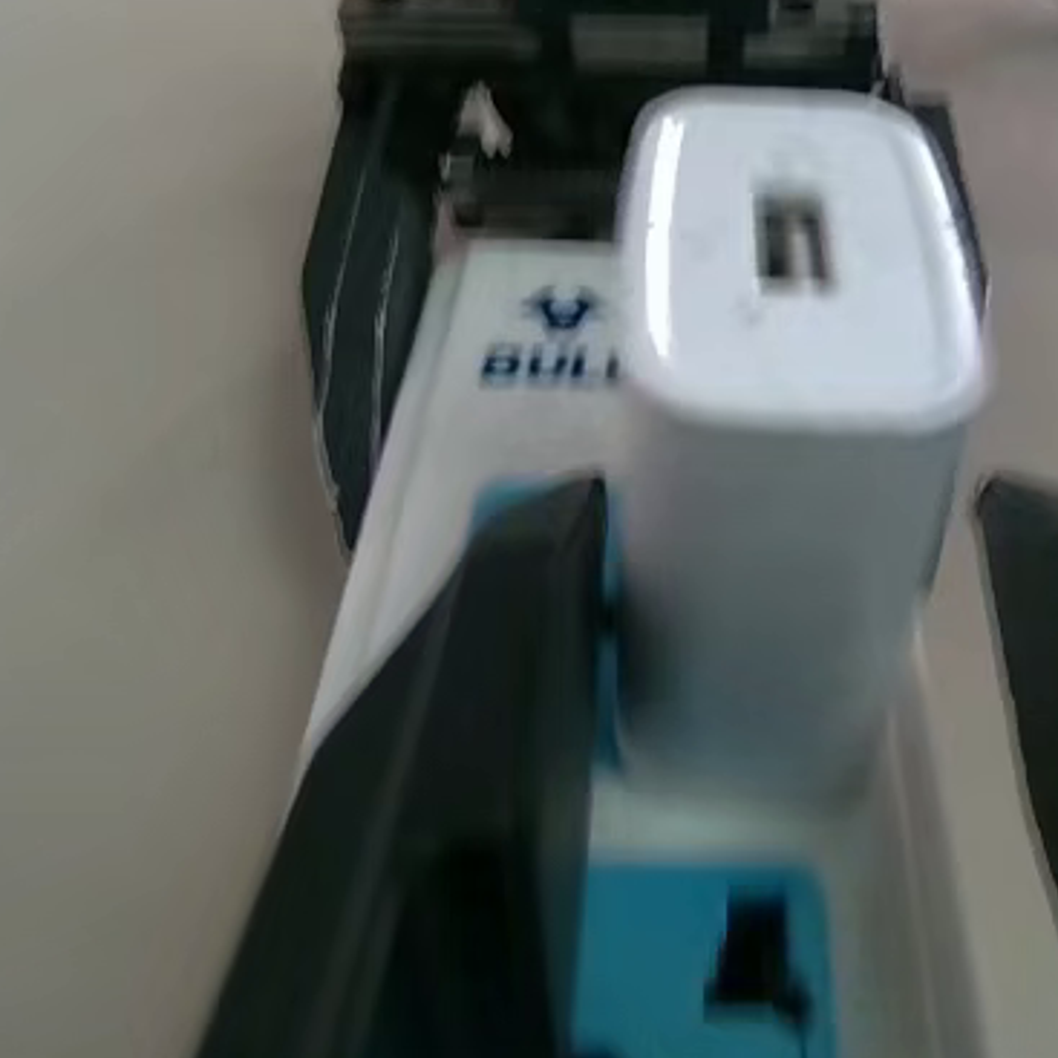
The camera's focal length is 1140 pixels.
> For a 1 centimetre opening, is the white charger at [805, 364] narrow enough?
No
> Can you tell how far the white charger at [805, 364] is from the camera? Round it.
~7 centimetres
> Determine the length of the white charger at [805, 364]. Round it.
~6 centimetres
